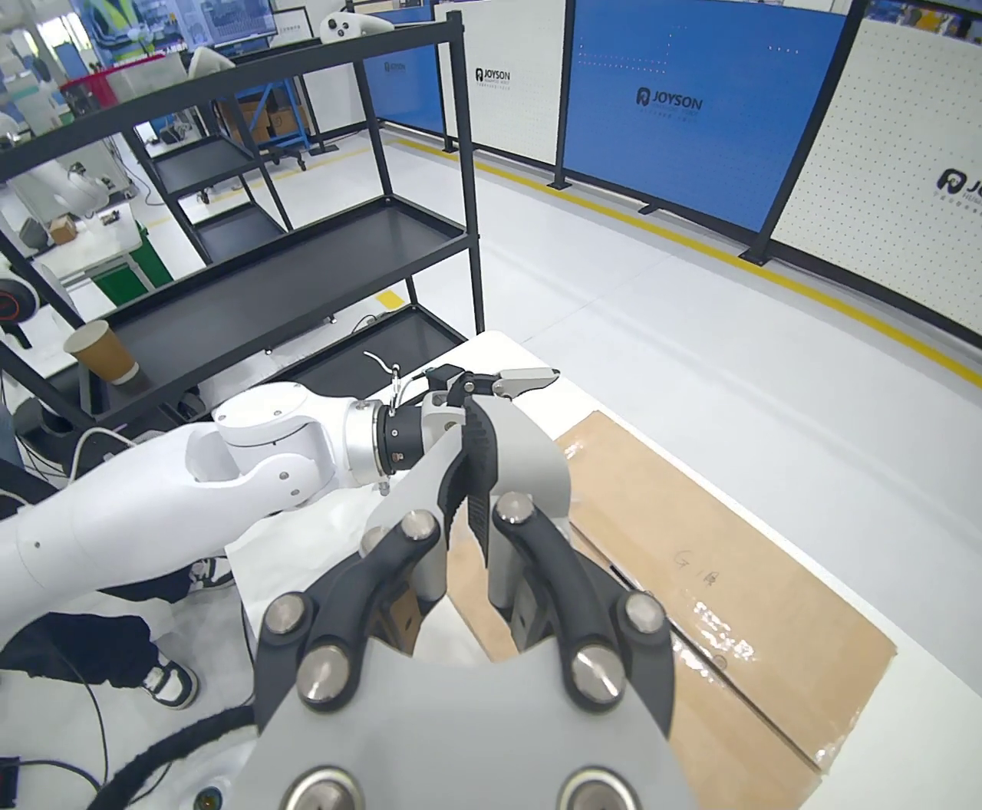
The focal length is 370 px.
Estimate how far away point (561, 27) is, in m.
2.105
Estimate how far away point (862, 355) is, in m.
1.482
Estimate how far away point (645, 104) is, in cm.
201.4
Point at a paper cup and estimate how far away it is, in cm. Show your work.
Position in the image: (100, 353)
Endpoints: (87, 367), (120, 342)
Apparent span = sqrt((120 - 87)^2 + (367 - 342)^2) = 41 px
Real span ≈ 6.0 cm
Depth = focal length * real span / apparent span = 370 * 6.0 / 41 = 54.1 cm
